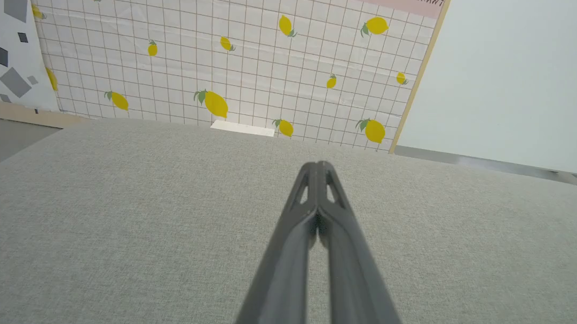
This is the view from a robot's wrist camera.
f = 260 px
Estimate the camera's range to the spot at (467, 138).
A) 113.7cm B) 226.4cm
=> A
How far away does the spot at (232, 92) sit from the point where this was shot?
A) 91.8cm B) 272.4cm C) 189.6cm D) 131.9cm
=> A
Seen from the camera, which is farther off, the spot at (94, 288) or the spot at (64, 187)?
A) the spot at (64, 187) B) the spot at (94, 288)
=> A
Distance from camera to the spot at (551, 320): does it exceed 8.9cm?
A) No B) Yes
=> B
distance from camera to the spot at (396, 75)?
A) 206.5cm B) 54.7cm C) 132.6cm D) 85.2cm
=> D
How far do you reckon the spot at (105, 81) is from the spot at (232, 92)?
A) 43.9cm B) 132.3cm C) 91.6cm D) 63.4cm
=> A
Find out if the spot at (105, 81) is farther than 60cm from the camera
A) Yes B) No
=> A
